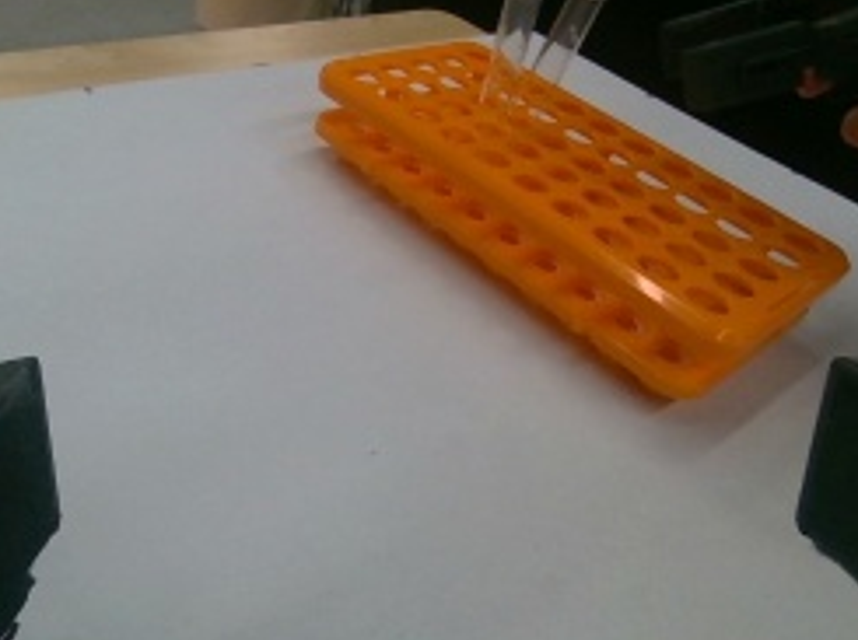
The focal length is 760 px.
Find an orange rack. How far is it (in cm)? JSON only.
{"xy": [670, 267], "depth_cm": 30.5}
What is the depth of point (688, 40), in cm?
30.9
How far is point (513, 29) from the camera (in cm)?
32.8
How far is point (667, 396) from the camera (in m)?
0.301
